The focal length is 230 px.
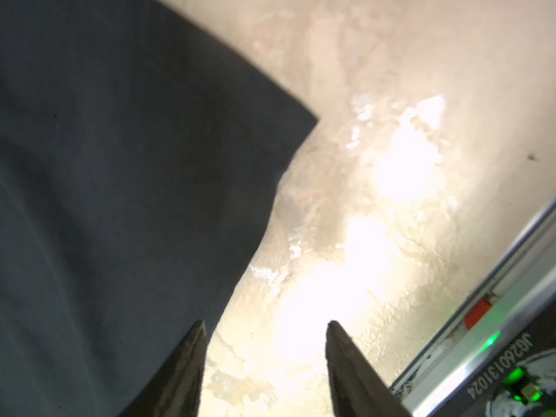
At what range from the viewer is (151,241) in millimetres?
135

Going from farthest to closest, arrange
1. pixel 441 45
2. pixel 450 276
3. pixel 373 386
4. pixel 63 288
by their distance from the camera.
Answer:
pixel 63 288
pixel 450 276
pixel 441 45
pixel 373 386

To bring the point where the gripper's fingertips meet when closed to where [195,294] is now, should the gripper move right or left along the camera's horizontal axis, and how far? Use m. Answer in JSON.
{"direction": "left", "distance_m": 0.046}

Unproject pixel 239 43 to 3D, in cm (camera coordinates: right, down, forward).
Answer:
(-1.8, -6.9, 10.3)

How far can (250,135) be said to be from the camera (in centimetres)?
11.4

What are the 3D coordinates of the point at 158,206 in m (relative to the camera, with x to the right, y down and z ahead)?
(-0.067, -0.001, 0.128)

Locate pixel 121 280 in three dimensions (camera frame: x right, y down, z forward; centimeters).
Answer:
(-9.9, 4.3, 14.4)

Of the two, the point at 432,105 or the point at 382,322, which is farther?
the point at 382,322

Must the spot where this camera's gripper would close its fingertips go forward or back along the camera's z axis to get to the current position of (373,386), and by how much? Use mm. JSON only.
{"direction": "back", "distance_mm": 28}

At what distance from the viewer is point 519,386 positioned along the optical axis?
11.3 centimetres

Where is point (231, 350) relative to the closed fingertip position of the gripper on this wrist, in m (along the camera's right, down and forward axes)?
(-0.025, 0.037, 0.058)

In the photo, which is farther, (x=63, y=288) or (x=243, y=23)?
(x=63, y=288)

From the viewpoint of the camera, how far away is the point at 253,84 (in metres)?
0.107

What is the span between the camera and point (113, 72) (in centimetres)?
11.0

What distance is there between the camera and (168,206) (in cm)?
12.7

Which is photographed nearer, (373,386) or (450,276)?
(373,386)

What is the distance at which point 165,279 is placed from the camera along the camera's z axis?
141 mm

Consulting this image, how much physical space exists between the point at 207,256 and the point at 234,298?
3.0 centimetres

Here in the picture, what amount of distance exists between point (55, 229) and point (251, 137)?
13.5cm

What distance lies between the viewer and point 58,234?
0.138 metres

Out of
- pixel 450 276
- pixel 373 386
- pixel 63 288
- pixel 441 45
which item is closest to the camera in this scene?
pixel 373 386

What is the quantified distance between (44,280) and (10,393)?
0.120m

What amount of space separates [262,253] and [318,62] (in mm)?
92

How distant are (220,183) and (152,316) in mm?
98

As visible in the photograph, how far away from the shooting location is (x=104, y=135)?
119mm

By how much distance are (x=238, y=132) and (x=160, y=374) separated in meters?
0.094

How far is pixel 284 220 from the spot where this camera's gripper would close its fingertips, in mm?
53
